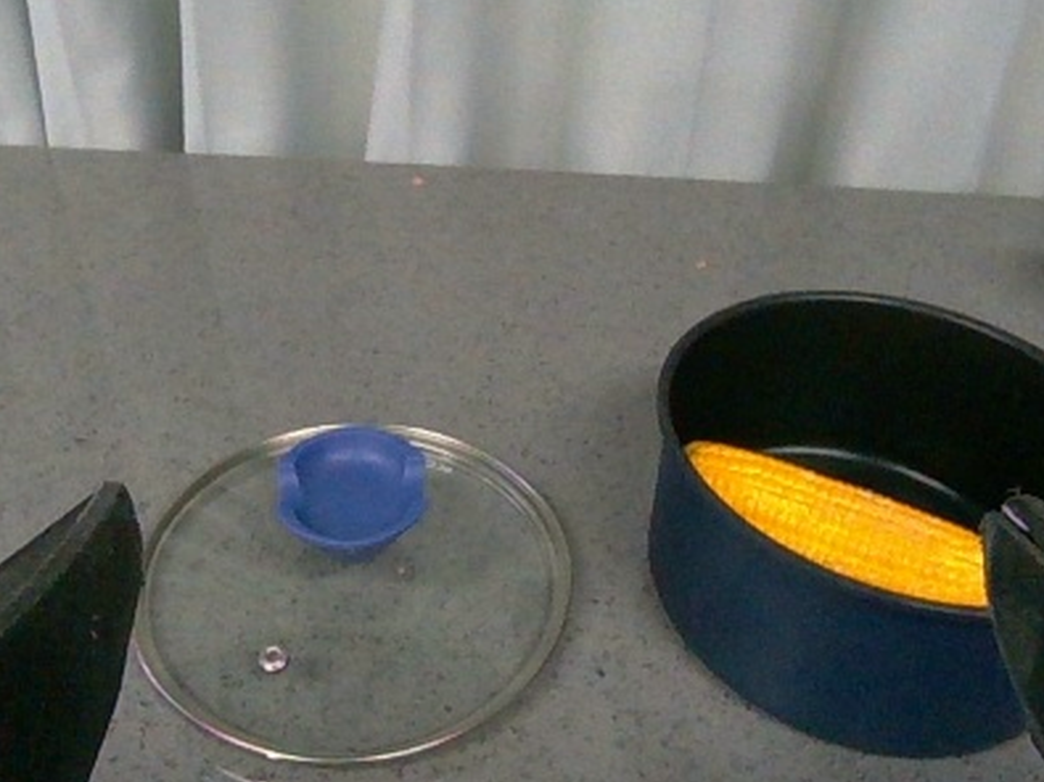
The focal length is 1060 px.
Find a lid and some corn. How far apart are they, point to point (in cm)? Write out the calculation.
Lid: at (313, 653), depth ≈ 37.9 cm
Corn: at (841, 527), depth ≈ 37.2 cm
Gap across the image ≈ 19.3 cm
Depth gap = 37.9 − 37.2 = 0.7 cm
Distance = √(gap across the image² + depth gap²) = √(19.3² + 0.7²) = 19.3 cm
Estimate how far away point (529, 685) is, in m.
0.37
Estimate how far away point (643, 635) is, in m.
0.39
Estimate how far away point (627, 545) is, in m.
0.43
